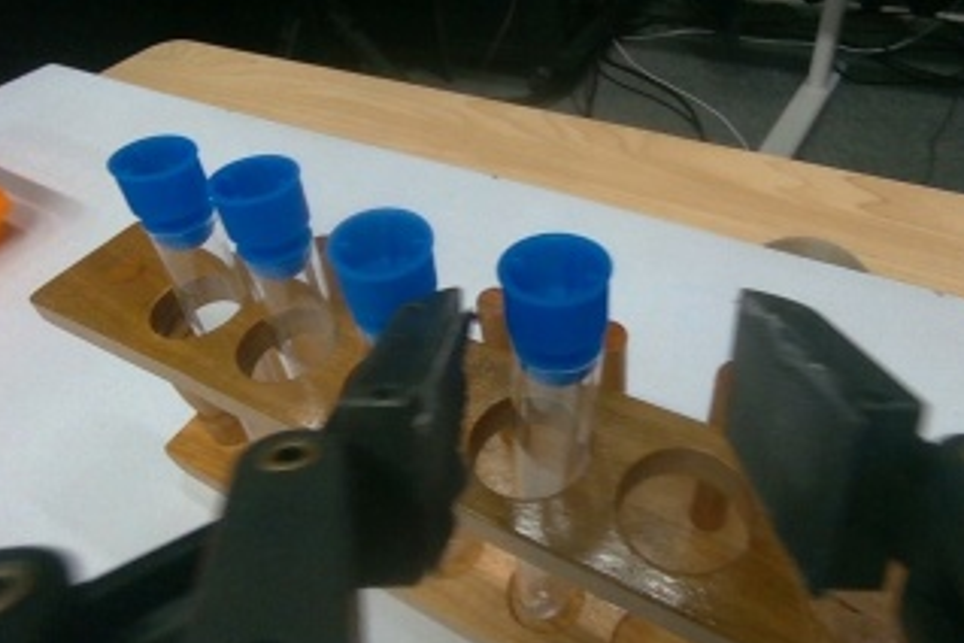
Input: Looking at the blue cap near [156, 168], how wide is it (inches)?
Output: 0.6
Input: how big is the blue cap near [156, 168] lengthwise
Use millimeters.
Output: 23
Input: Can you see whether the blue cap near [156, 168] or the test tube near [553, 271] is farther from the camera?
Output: blue cap
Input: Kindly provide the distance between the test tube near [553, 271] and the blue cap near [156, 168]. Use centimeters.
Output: 8.6
